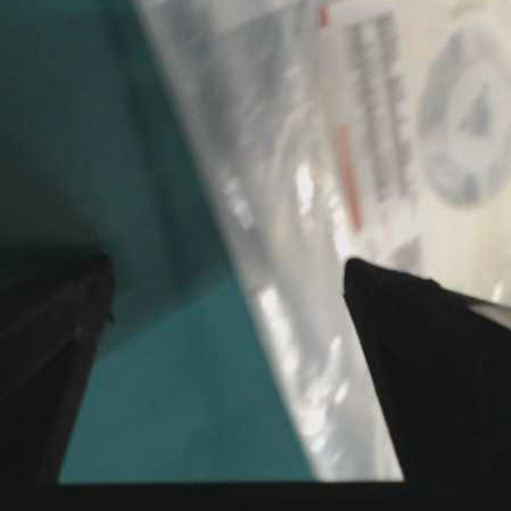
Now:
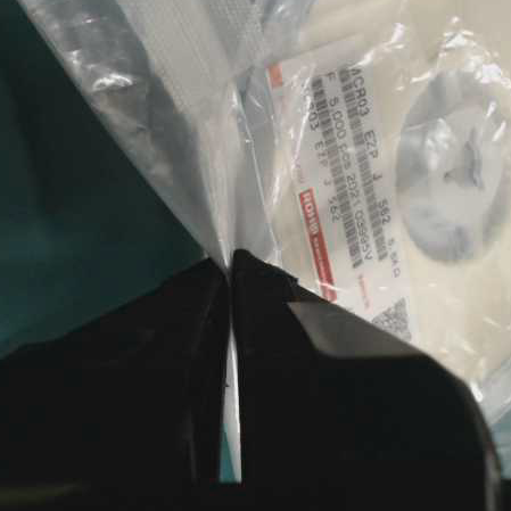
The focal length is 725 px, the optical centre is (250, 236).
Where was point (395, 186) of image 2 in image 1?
[417, 130]
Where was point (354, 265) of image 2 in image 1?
[379, 201]
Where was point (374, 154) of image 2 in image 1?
[401, 98]
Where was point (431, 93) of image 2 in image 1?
[451, 48]
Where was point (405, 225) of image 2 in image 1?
[424, 169]
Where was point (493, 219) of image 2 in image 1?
[499, 170]
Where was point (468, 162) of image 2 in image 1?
[480, 115]
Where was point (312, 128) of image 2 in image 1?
[351, 67]
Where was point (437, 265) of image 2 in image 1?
[450, 207]
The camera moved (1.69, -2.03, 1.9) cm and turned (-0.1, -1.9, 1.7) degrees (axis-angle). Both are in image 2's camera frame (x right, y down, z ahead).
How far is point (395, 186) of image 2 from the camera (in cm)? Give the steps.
Match in image 1: (417, 130)
Lens distortion: small
Without the rotation = (417, 130) rotated by (0.1, 1.9, -1.7) degrees = (439, 123)
Disparity in y = 123 - 186 = -63 px
Pixels from centre = 123 - 236 = -113 px
Depth = (focal length × move down - pixels from centre × move ahead) / disparity = (725 × (-2.03) - (-113) × 1.9) / (-63) = (-1471.75 - (-214.7)) / (-63) = -1257.05 / (-63) = 20.0 cm
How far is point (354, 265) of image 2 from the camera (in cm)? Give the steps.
Match in image 1: (379, 201)
Lens distortion: small
Without the rotation = (379, 201) rotated by (0.1, 1.9, -1.7) degrees = (403, 195)
Disparity in y = 195 - 265 = -70 px
Pixels from centre = 195 - 236 = -41 px
Depth = (focal length × move down - pixels from centre × move ahead) / disparity = (725 × (-2.03) - (-41) × 1.9) / (-70) = (-1471.75 - (-77.9)) / (-70) = -1393.85 / (-70) = 19.9 cm
